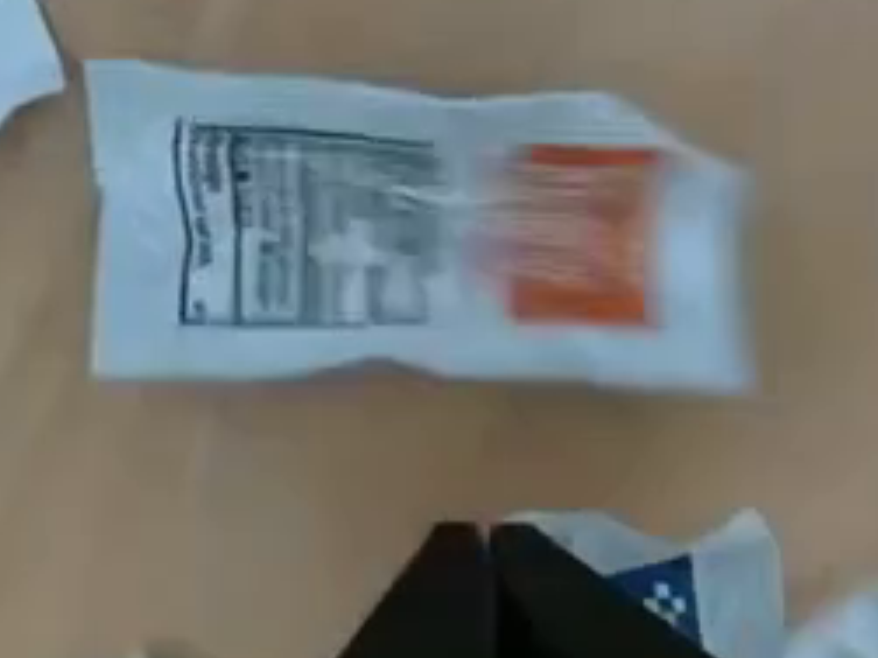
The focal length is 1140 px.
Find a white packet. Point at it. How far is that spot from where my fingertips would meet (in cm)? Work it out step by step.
Where the fingertips would meet: at (477, 563), depth ≈ 11.0 cm
White packet: at (344, 225), depth ≈ 10.8 cm
Forward = object depth - fingertip depth = 10.8 - 11.0 = -0.2 cm
Right of the fingertips ≈ -1.3 cm
Down from the fingertips ≈ -3.2 cm
Total distance = √(forward² + right² + down²) = √((-0.2)² + (-1.3)² + (-3.2)²) = 3.5 cm
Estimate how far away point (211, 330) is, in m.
0.11
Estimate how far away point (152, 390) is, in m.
0.11
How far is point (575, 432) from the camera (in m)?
0.12
